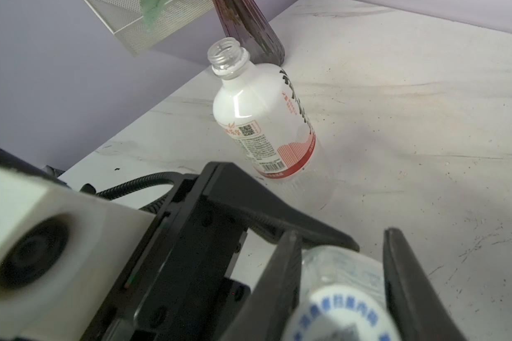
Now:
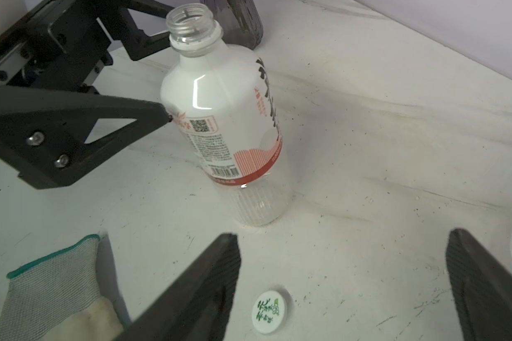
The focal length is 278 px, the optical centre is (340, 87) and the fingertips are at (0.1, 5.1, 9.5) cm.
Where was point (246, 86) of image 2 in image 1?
[275, 92]
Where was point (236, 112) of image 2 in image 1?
[271, 114]
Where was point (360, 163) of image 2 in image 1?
[390, 144]
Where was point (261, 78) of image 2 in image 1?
[286, 84]
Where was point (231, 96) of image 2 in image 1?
[265, 102]
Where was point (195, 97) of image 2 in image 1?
[236, 109]
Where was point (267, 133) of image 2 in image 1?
[300, 128]
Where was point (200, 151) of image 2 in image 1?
[251, 152]
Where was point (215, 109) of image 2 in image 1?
[255, 115]
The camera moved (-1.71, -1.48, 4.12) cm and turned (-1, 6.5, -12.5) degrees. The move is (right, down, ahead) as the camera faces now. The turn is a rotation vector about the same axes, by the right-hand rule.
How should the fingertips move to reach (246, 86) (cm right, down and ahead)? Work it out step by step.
In image 1: (275, 92)
Lens distortion: small
Corrected for the turn = (275, 92) rotated by (1, -6.5, 12.5) degrees = (242, 69)
Parallax in y = 69 − 86 = -17 px
Pixels from centre = 69 − 87 = -18 px
Depth = (focal length × move down − pixels from centre × move ahead) / parallax = (278 × (-1.48) − (-18) × 4.12) / (-17) = (-411.44 − (-74.16)) / (-17) = -337.28 / (-17) = 19.8 cm
Right of the camera = (x − centre x) × depth / focal length = (246 − 340) × 19.8 / 278 = -6.7 cm
Down from the camera = (y − centre y) × depth / focal length = (86 − 87) × 19.8 / 278 = -0.1 cm
Offset = (right, down, depth) − fingertips = (-6.7, -0.1, 19.8) − (0.1, 5.1, 9.5) = (-6.8, -5.2, 10.3) cm
Between the fingers? no
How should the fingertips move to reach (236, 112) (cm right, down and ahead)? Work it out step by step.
In image 1: (271, 114)
Lens distortion: small
Corrected for the turn = (271, 114) rotated by (1, -6.5, 12.5) degrees = (233, 90)
Parallax in y = 90 − 112 = -22 px
Pixels from centre = 90 − 87 = 3 px
Depth = (focal length × move down − pixels from centre × move ahead) / parallax = (278 × (-1.48) − 3 × 4.12) / (-22) = (-411.44 − 12.36) / (-22) = -423.8 / (-22) = 19.3 cm
Right of the camera = (x − centre x) × depth / focal length = (236 − 340) × 19.3 / 278 = -7.2 cm
Down from the camera = (y − centre y) × depth / focal length = (112 − 87) × 19.3 / 278 = 1.7 cm
Offset = (right, down, depth) − fingertips = (-7.2, 1.7, 19.3) − (0.1, 5.1, 9.5) = (-7.3, -3.4, 9.8) cm
Between the fingers? no
